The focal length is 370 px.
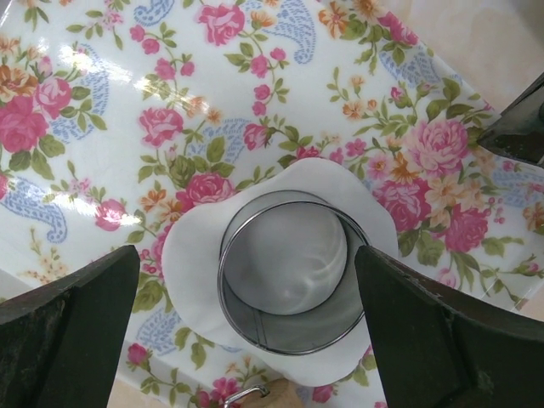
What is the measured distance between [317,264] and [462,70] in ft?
0.40

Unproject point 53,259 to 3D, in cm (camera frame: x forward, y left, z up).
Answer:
(17.6, 10.8, -2.7)

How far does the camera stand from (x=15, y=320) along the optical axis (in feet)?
0.24

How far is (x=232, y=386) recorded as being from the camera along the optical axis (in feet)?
0.67

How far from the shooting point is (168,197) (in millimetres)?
177

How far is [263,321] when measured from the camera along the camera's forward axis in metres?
0.18

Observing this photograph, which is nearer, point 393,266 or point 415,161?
point 393,266

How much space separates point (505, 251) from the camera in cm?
20.9

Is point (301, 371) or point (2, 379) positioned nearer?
point (2, 379)

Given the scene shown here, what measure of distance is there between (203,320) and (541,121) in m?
0.17

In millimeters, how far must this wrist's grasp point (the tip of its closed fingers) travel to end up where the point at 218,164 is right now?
52

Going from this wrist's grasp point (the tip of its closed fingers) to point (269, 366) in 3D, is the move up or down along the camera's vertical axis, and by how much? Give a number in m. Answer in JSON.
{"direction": "down", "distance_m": 0.070}

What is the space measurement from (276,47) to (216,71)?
30 millimetres

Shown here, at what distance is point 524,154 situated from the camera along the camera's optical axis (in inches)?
6.37

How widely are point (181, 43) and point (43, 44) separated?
60 mm

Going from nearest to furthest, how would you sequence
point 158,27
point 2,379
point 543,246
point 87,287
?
point 2,379
point 87,287
point 158,27
point 543,246

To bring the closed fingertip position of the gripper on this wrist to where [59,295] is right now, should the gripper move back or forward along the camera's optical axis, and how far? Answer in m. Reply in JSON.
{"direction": "back", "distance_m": 0.058}

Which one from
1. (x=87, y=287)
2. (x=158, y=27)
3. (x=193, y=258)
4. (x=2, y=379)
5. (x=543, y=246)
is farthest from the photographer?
(x=543, y=246)

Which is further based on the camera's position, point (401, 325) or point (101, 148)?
point (101, 148)

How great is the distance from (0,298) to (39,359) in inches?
4.62

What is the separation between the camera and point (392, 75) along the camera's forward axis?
18.0 centimetres

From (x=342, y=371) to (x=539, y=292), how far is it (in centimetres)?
12.7

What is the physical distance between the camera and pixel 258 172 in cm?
18.0

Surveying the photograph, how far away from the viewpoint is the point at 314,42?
0.17 metres

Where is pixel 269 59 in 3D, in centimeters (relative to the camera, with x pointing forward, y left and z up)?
(17.0, 0.1, 6.7)

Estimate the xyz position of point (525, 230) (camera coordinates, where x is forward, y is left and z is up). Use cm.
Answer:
(20.8, -14.1, -1.5)

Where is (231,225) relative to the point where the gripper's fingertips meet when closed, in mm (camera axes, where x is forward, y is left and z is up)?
(30, 10, 11)
